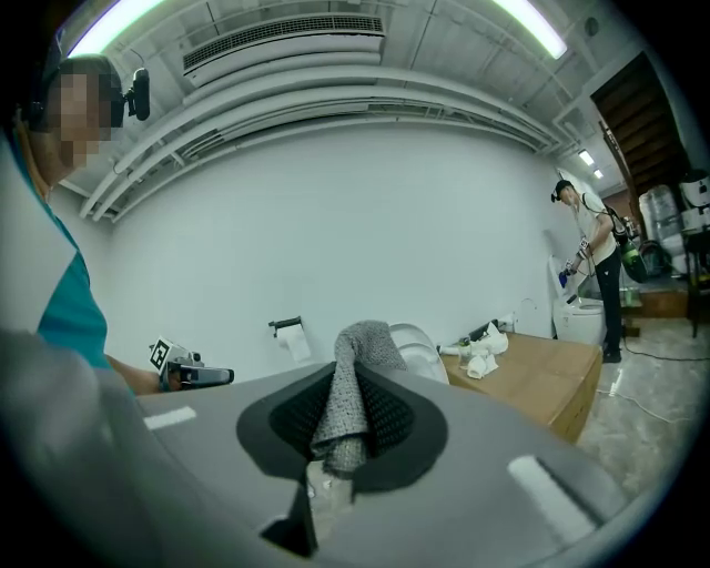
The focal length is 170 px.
Checking: how far is the surface at column 279, row 149 from my camera right now? No need to be exact.
1.07 m.
the depth at the surface at column 484, row 283? No need to be exact.
1.07 m.
Is the gap between the camera and the surface at column 298, row 174 smaller than 2 m?
Yes.
distance from camera to the surface at column 327, row 246? No need to be exact.
1.01 m.
Let me know the depth of the surface at column 301, row 275. No need to be exact.
0.98 m.
